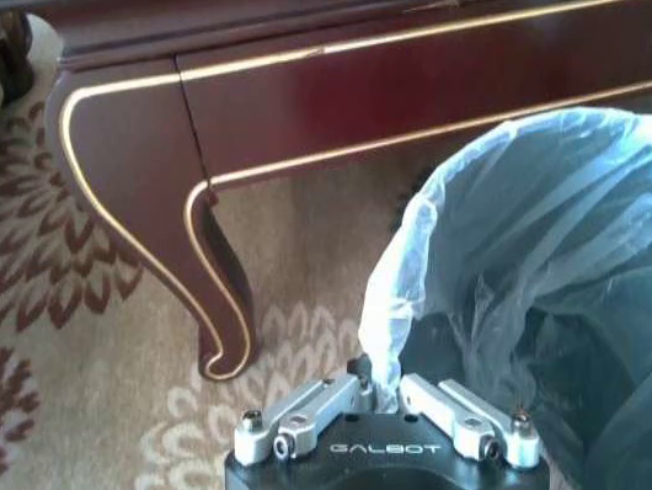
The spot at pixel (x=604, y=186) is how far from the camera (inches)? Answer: approx. 8.1 in
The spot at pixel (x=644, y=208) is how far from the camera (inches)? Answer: approx. 8.1 in
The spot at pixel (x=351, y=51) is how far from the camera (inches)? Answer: approx. 13.8 in
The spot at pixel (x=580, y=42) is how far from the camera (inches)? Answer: approx. 15.3 in
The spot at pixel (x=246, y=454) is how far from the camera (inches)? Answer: approx. 5.1 in
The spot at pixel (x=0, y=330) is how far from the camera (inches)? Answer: approx. 28.3 in
